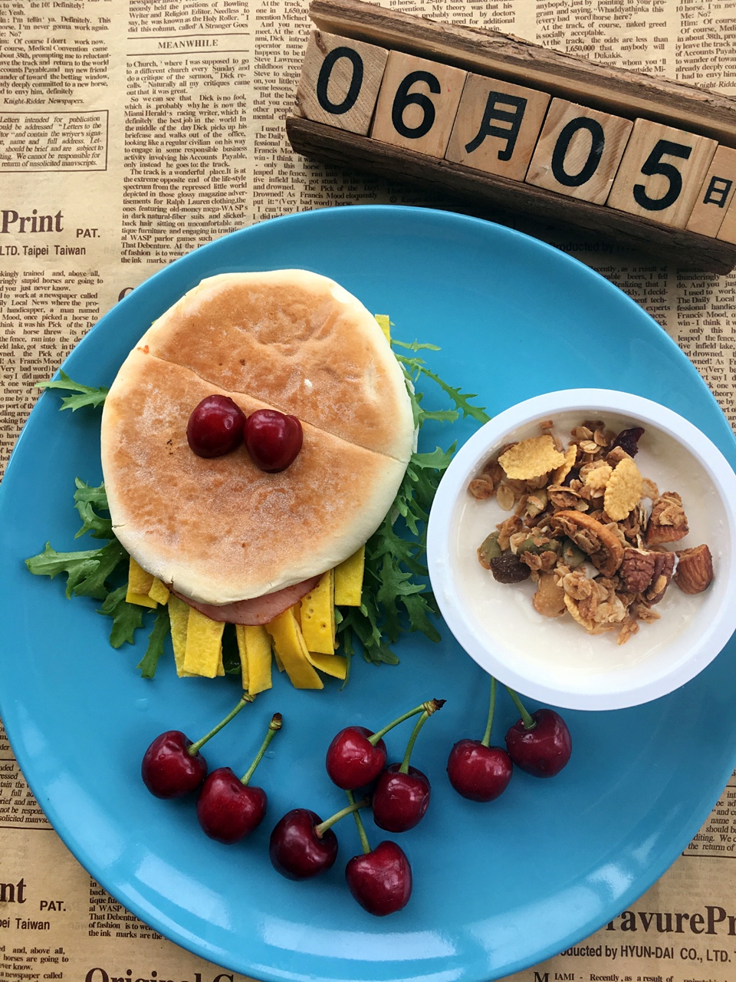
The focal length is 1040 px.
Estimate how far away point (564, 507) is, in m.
0.325
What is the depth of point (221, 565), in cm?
34.4
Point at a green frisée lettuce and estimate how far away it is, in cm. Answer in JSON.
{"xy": [382, 548], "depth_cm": 35.4}
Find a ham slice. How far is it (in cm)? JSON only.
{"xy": [254, 604], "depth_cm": 35.0}
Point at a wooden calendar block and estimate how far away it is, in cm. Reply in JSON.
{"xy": [578, 151], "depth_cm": 36.8}
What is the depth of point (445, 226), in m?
0.366
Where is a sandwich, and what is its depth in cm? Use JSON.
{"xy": [228, 494], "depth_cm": 34.7}
